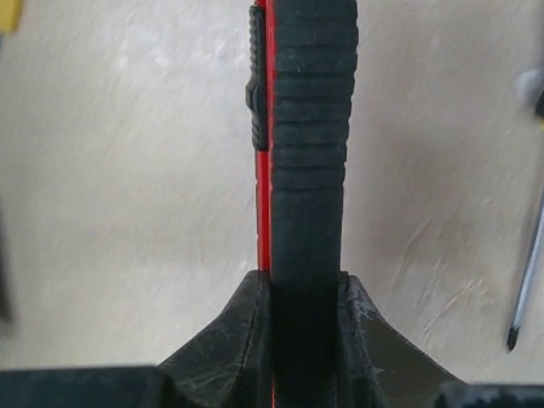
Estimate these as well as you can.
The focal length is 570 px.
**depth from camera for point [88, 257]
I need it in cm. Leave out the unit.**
23.6

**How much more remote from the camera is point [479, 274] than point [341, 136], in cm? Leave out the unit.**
6.9

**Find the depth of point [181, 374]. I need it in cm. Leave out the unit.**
8.1

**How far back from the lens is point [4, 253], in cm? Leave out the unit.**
25.0

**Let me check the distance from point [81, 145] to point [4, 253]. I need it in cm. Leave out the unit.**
6.6

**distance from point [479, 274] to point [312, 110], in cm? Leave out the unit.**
10.3

